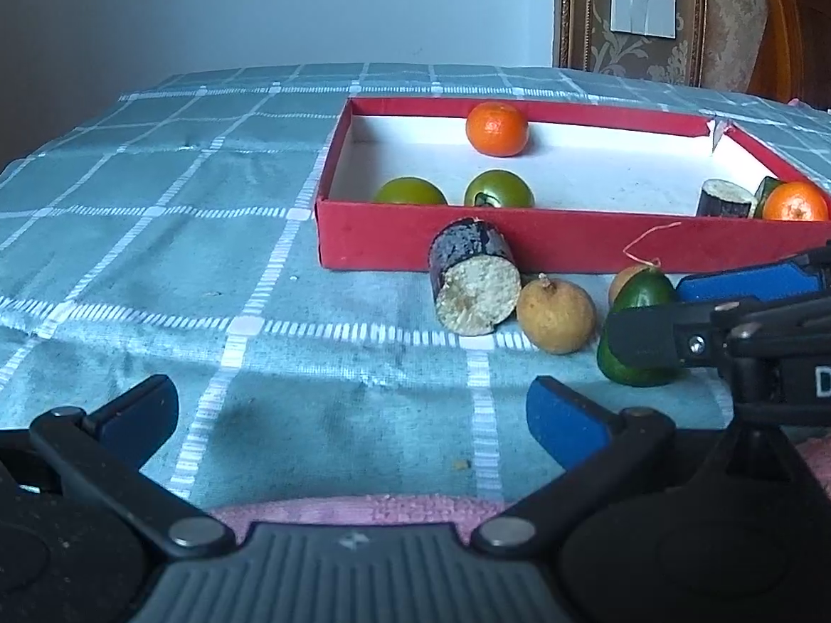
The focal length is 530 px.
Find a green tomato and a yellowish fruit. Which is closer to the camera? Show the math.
Green tomato: at (496, 186), depth ≈ 24.3 cm
Yellowish fruit: at (556, 315), depth ≈ 17.6 cm
Compare the depths: 17.6 < 24.3
Answer: yellowish fruit
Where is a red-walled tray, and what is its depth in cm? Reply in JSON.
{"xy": [619, 171], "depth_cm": 34.1}
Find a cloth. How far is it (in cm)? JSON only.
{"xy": [153, 241], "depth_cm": 27.2}
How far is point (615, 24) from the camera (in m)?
0.860
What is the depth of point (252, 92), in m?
0.578
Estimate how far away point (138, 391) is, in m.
0.118
